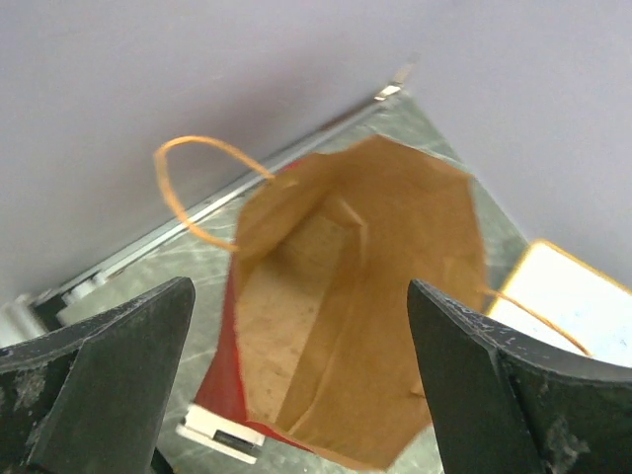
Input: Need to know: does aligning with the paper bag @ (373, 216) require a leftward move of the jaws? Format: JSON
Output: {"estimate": false}
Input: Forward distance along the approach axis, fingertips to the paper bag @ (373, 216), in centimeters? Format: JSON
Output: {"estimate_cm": 30.0}
